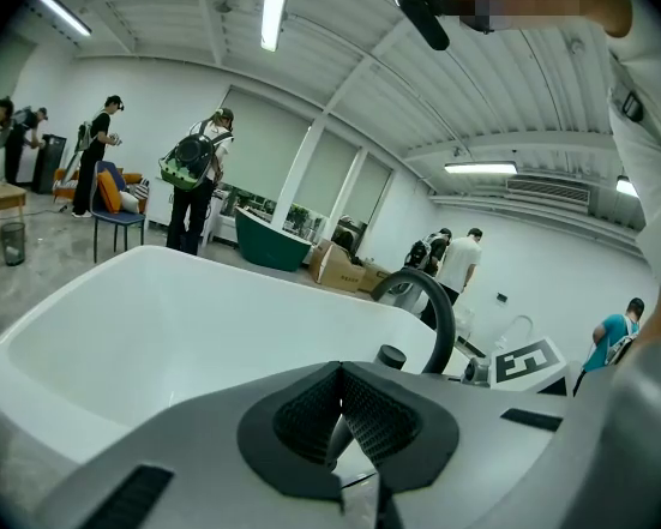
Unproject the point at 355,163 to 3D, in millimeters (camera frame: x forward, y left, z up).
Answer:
(3215, -466, 1930)

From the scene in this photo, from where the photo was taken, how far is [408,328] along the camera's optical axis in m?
1.07

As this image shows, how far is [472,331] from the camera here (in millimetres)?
2711

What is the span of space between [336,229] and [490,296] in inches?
127.14

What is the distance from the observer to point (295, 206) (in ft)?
10.60

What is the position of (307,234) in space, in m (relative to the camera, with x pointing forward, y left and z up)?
(3.473, 0.440, 0.582)

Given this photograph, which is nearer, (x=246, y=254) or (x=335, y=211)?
(x=246, y=254)

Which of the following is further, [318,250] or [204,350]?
[318,250]

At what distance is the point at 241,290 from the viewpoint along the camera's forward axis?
724 mm

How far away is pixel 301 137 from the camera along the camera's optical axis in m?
2.86

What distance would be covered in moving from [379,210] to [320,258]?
176.9 cm

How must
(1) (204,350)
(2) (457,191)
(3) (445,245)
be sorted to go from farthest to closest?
1. (2) (457,191)
2. (3) (445,245)
3. (1) (204,350)

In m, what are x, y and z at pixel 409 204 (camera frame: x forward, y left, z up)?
(3.838, -1.790, 1.387)

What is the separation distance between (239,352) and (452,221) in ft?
15.00

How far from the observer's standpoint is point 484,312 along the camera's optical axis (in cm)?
261.9

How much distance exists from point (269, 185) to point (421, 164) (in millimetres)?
3019

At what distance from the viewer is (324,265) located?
9.072ft

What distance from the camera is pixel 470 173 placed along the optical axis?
263.5 centimetres

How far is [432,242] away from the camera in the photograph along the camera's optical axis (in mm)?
2297

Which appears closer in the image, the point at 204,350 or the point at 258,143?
the point at 204,350

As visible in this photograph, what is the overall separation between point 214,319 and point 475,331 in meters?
3.87

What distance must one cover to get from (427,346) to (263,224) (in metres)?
2.24

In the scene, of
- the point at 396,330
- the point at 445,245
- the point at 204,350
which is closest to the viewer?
the point at 204,350
